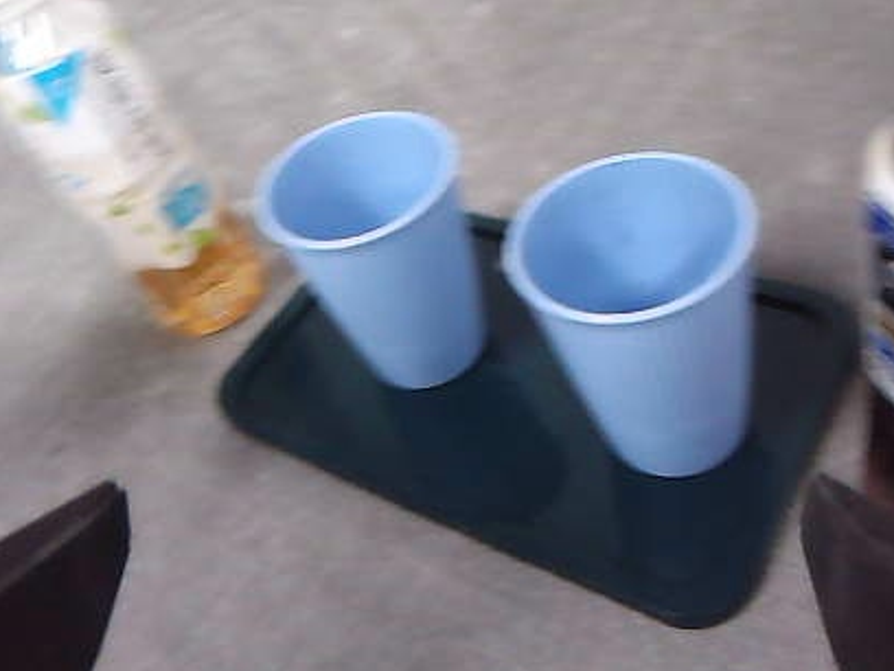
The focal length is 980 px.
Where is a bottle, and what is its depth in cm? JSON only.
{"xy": [60, 73], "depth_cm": 39.2}
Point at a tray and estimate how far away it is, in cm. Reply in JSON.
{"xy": [494, 452], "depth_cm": 40.4}
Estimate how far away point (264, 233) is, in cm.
55.0
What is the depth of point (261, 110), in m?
0.640
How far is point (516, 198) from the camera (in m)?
0.515
